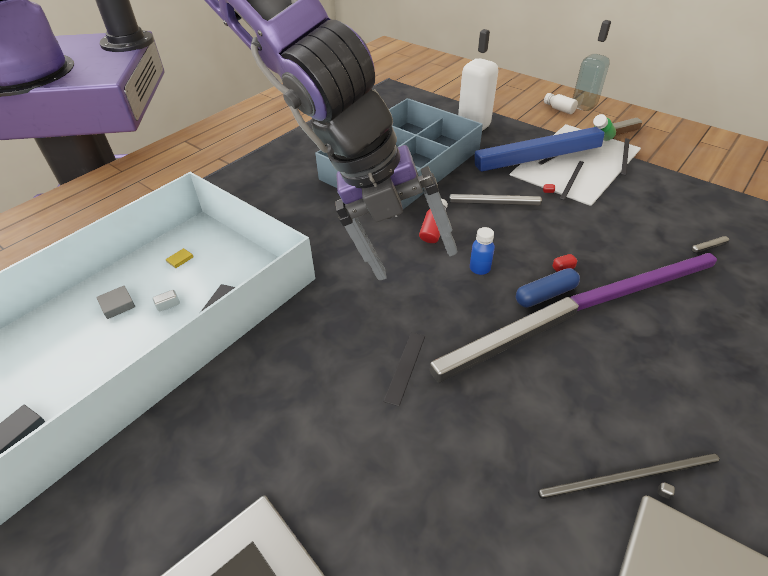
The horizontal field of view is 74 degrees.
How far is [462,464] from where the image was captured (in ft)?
1.60

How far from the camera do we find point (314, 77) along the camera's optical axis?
416 millimetres

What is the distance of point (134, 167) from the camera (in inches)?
35.09

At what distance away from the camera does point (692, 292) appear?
643 mm

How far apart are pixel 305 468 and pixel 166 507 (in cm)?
12.8

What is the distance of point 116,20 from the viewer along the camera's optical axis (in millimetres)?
856

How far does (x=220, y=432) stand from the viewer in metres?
0.52

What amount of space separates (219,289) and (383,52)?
0.85 meters

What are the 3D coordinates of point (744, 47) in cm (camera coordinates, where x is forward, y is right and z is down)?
(150.8, 106.7, -71.2)

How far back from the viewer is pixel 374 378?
0.56 metres

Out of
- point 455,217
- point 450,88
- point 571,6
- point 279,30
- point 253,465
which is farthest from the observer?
point 571,6

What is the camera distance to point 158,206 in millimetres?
712

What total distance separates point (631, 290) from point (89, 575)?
638mm

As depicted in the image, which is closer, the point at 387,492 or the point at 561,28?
the point at 387,492

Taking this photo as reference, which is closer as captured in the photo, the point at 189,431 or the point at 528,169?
the point at 189,431

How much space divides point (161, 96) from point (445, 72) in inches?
49.99

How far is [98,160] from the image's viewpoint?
957 millimetres

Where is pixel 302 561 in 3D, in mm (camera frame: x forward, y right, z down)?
(423, -68, 227)

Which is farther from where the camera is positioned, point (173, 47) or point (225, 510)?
point (173, 47)

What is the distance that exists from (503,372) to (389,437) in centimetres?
14.8

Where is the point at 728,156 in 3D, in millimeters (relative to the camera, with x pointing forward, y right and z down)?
(883, 597, -228)

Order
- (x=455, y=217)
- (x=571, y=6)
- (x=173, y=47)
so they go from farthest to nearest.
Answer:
(x=173, y=47)
(x=571, y=6)
(x=455, y=217)

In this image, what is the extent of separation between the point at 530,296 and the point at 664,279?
18.5cm
